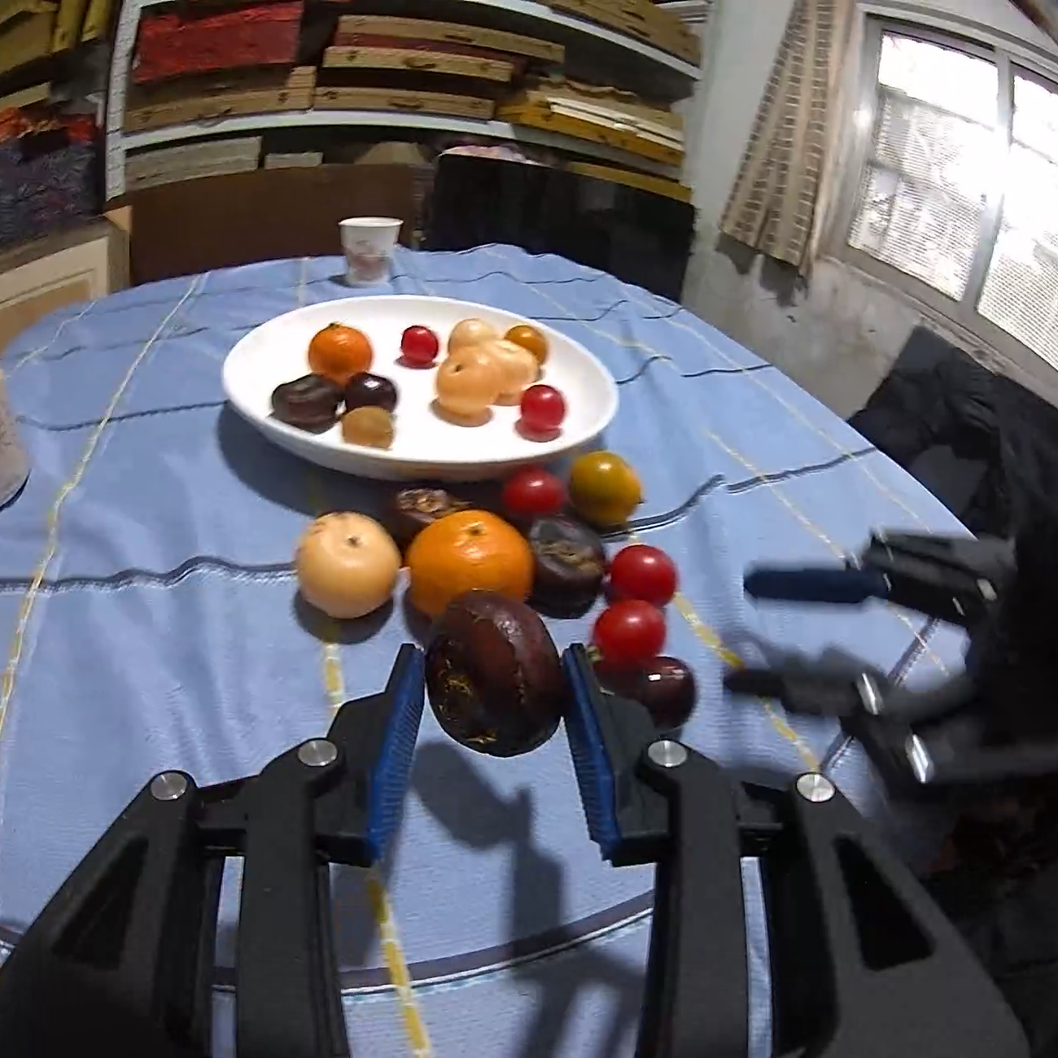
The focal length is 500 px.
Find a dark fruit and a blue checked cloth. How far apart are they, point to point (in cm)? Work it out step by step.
Dark fruit: at (495, 681), depth ≈ 10.6 cm
Blue checked cloth: at (88, 640), depth ≈ 15.4 cm
Gap across the image ≈ 16.7 cm
Depth gap = 15.4 − 10.6 = 4.8 cm
Total distance = √(gap across the image² + depth gap²) = √(16.7² + 4.8²) = 17.4 cm
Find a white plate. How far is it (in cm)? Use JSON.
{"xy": [445, 461], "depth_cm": 21.6}
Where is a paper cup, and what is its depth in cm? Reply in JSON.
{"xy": [368, 237], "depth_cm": 49.4}
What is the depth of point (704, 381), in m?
0.443
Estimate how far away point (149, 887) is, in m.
0.041
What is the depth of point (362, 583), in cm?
17.6
